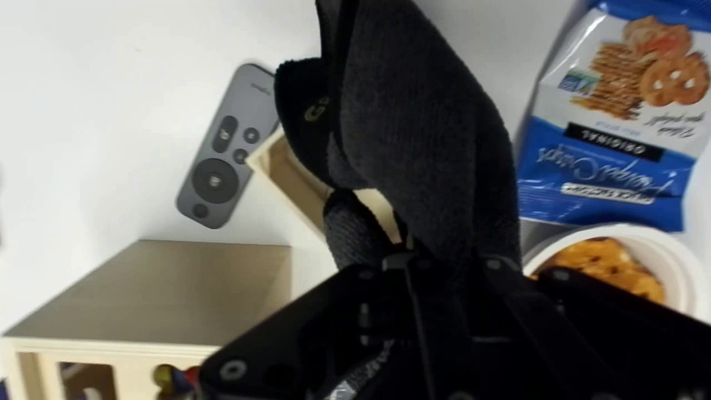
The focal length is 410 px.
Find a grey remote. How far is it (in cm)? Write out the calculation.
Position in the image: (245, 121)
Opposite edges: (197, 221), (268, 72)
Size in pixels = sqrt((268 - 197)**2 + (221 - 72)**2) = 165 px
True size ~ 13.9 cm
Distance from the camera = focal length * true size / size in pixels = 410 * 13.9 / 165 = 34.5 cm
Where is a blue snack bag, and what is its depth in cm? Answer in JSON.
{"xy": [615, 142], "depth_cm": 30.5}
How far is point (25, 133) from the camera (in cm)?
33.7
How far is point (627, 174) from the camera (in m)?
0.309
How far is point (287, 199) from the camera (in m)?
0.280
